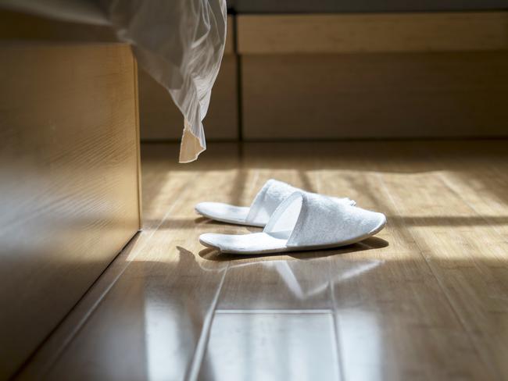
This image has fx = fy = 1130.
Q1. Range to the pair of white slippers at [291, 222]?
Options: 4.5 m | 2.8 m | 1.8 m
A1. 1.8 m

Q2. Estimate the actual length of the pair of white slippers at [291, 222].
Options: 0.3 m | 0.5 m
A2. 0.3 m

